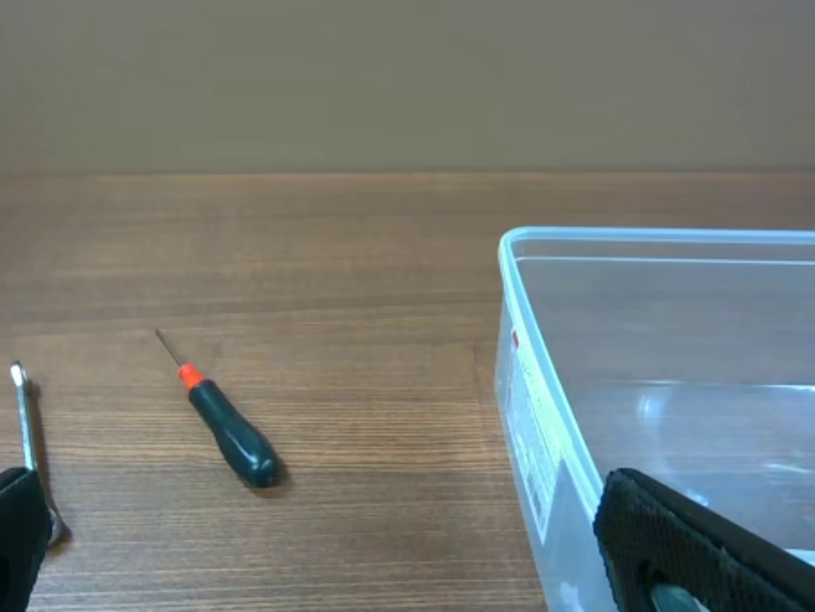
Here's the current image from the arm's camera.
The along-axis distance from the fingertips to the screwdriver works out to 156 millimeters.
The straight-line distance between the gripper tips and the container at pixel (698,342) is 314 millimeters.
To line up with the screwdriver, the gripper must shift left.
